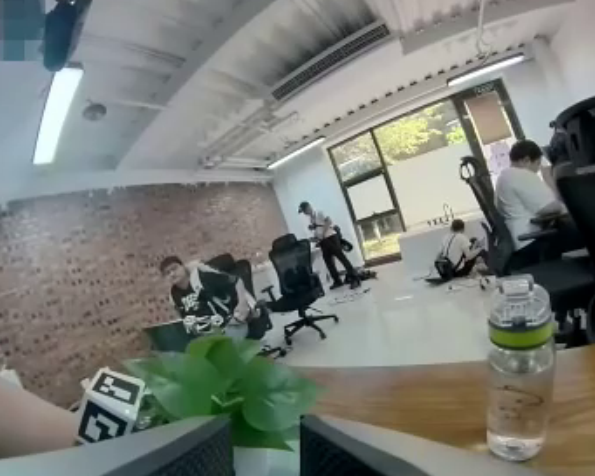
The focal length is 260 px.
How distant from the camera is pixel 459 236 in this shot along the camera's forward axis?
298.8 centimetres

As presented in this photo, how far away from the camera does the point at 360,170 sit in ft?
16.813

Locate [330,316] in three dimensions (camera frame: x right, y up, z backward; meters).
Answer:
(0.381, -0.861, -2.834)

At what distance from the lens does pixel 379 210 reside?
5.066m

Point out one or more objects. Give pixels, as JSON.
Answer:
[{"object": "plant", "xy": [225, 379]}, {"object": "bottle", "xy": [517, 372]}]

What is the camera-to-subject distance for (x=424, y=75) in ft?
13.268

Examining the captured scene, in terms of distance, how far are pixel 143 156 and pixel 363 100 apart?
144.19 inches

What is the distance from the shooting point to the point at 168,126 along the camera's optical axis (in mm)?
3028

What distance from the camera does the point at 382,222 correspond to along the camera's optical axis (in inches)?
199.71

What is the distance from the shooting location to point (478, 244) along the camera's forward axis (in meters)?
2.959

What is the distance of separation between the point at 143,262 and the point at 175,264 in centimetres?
125.9

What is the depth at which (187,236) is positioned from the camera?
3700mm

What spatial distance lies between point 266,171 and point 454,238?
3.977 meters

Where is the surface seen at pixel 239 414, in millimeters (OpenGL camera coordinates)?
(-47, -148, -187)

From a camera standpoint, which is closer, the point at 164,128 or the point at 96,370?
the point at 96,370

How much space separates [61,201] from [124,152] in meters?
0.953

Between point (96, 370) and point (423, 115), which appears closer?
point (96, 370)

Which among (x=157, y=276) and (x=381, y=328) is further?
(x=157, y=276)
